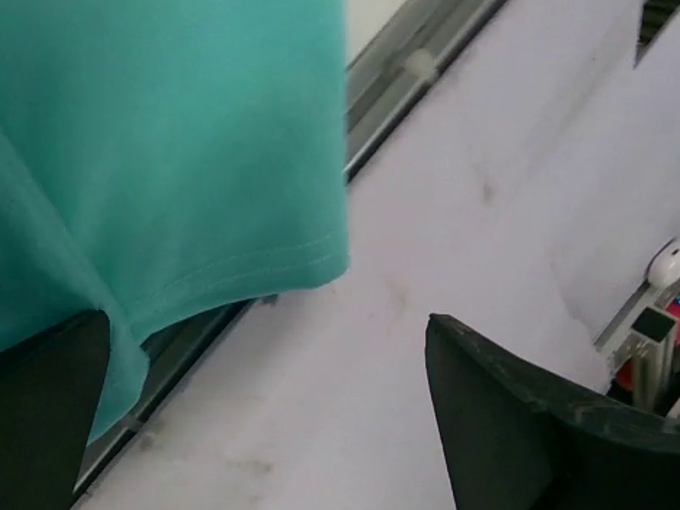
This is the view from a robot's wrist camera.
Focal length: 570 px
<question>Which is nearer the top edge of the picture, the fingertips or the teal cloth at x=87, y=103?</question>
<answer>the teal cloth at x=87, y=103</answer>
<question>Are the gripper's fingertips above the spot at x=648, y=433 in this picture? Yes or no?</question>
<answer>yes</answer>
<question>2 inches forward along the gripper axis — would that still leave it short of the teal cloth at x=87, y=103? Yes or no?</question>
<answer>no</answer>
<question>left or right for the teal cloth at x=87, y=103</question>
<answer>left</answer>
